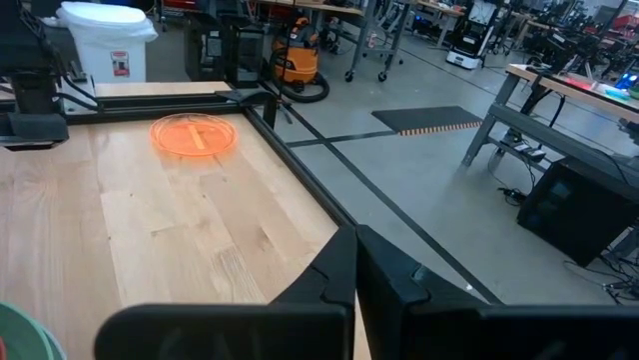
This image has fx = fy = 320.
With respect to the gripper tips, the lateral displacement of the green plate seen at (23, 335) is 254 mm to the left.
Measured along the approach axis, the fingertips are short of the green plate seen at (23, 335) by 105 mm.
